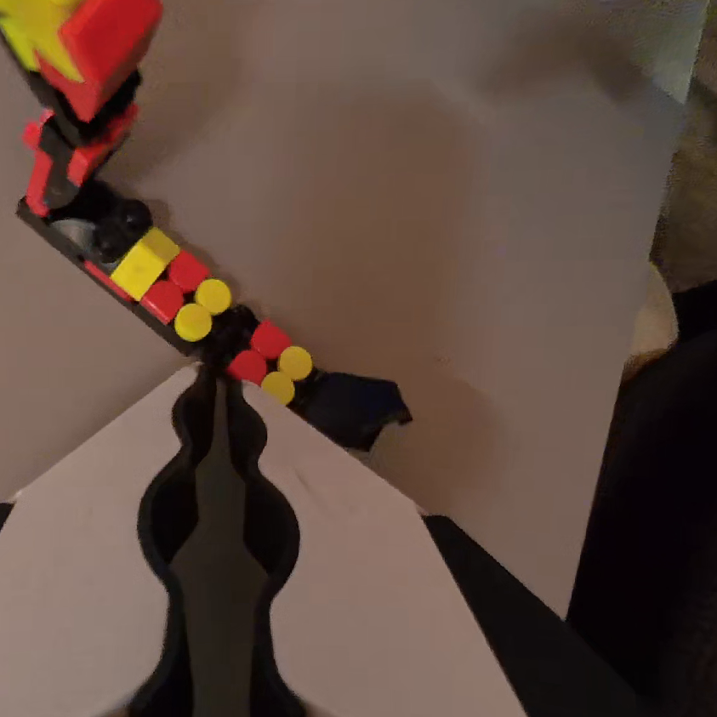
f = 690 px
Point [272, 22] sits 19.5 centimetres from the camera.
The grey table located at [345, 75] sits 20.4 centimetres from the camera.
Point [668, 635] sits 18.0 centimetres from the camera.
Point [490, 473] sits 19.5 centimetres from the camera.
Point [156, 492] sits 9.3 centimetres from the camera.
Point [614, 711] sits 7.1 centimetres from the camera.
